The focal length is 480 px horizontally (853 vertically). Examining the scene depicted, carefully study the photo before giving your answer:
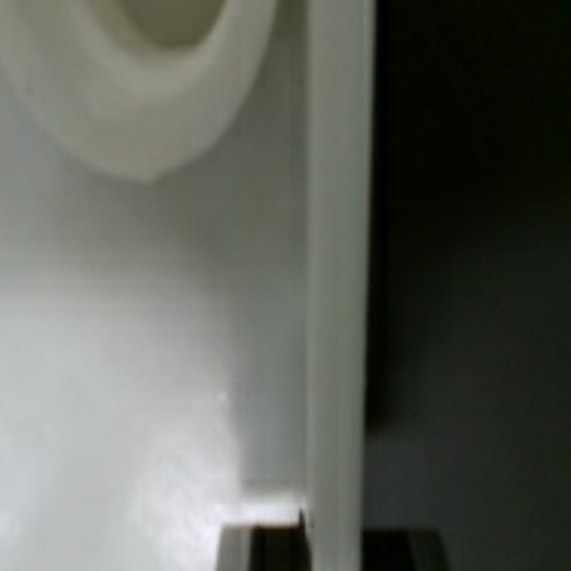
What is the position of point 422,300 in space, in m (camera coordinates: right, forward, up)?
(0.028, 0.096, -0.002)

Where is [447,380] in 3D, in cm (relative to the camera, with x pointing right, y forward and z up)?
(3.4, 10.0, -1.1)

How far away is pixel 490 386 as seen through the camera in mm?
100

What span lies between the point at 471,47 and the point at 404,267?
26mm

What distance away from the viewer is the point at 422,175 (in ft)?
0.30

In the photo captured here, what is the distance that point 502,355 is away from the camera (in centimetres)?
9.9

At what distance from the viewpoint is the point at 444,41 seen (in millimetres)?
87

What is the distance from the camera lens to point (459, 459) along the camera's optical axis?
10.4cm

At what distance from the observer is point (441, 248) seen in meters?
0.09

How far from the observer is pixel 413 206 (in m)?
0.09

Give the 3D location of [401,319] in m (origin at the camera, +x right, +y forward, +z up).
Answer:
(0.024, 0.097, -0.004)

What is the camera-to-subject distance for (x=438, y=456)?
0.339 feet

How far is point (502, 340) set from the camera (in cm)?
9.8
